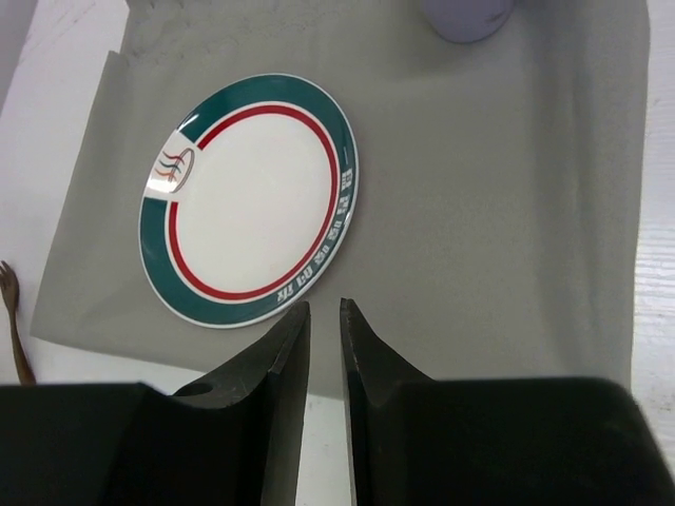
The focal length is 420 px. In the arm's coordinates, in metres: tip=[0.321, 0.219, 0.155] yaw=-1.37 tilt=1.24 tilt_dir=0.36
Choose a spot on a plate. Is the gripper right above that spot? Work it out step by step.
Plate: at (248, 200)
Going straight down, the gripper lands at: (417, 345)
Error right in the image ~ -0.124 m
Error up in the image ~ 0.118 m
Image right, in the arm's axes = (cos(yaw), sin(yaw)) = (cos(-1.37), sin(-1.37)) = (0.199, -0.980)
Image up, in the arm's axes = (-sin(yaw), cos(yaw)) = (0.980, 0.199)
Move = error right * image right + error up * image up = -0.124 * (0.199, -0.980) + 0.118 * (0.980, 0.199) = (0.091, 0.145) m
Goal = tip + move = (0.321, 0.219) + (0.091, 0.145) = (0.412, 0.364) m
Length of the move = sqrt(0.091**2 + 0.145**2) = 0.171 m
Lined up (within 0.02 m)? 0.171 >= 0.02, so no
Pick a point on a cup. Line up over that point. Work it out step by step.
Cup: at (469, 16)
Going straight down, the gripper lands at: (417, 345)
Error right in the image ~ 0.059 m
Error up in the image ~ 0.191 m
Image right, in the arm's axes = (cos(yaw), sin(yaw)) = (cos(-1.37), sin(-1.37)) = (0.199, -0.980)
Image up, in the arm's axes = (-sin(yaw), cos(yaw)) = (0.980, 0.199)
Move = error right * image right + error up * image up = 0.059 * (0.199, -0.980) + 0.191 * (0.980, 0.199) = (0.199, -0.020) m
Goal = tip + move = (0.321, 0.219) + (0.199, -0.020) = (0.520, 0.199) m
Length of the move = sqrt(0.199**2 + (-0.020)**2) = 0.200 m
Lined up before the move (within 0.02 m)? 0.200 >= 0.02, so no
